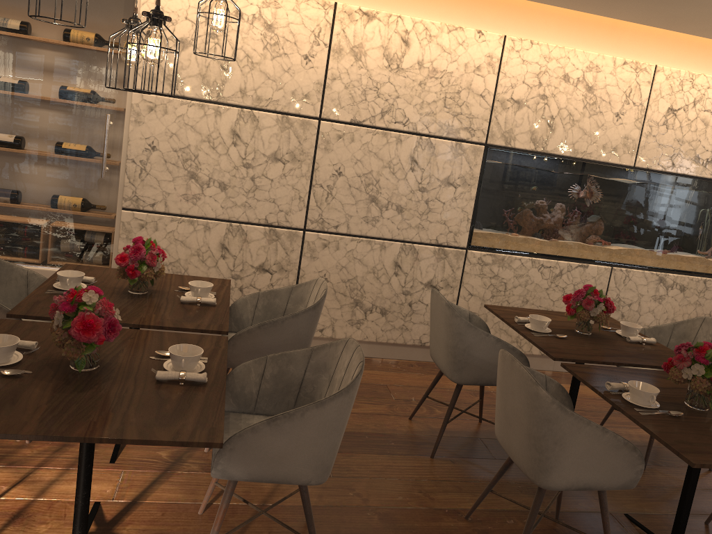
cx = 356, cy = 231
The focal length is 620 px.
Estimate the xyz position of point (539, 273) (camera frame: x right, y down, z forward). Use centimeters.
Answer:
(144, 33, 481)

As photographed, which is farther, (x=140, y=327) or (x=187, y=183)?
(x=187, y=183)

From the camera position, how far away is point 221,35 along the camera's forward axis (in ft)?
13.3

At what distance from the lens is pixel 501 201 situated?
4.66 metres

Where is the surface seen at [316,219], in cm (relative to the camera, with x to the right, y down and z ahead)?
(-29, -8, 440)

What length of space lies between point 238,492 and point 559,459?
4.58 ft

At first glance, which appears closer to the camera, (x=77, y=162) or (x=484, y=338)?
(x=484, y=338)

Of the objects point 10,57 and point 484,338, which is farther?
point 10,57

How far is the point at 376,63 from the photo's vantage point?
429cm

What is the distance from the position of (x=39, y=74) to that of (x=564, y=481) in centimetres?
379

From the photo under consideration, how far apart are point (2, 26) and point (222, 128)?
147 centimetres

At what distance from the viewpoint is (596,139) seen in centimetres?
469

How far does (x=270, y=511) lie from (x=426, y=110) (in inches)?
112

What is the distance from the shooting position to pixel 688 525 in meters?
3.04

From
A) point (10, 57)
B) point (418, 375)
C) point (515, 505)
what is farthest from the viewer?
point (418, 375)

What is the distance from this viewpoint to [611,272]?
494 centimetres

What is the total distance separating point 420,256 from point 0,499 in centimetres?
299

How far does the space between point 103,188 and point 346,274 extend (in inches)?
70.2

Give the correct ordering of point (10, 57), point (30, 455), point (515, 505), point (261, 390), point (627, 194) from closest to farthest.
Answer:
1. point (261, 390)
2. point (30, 455)
3. point (515, 505)
4. point (10, 57)
5. point (627, 194)

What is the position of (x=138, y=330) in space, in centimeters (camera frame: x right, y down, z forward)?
(-90, 41, 255)

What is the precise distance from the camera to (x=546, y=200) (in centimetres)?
473

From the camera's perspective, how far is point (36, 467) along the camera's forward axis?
8.91 ft

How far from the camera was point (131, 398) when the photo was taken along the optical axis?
1.96 m
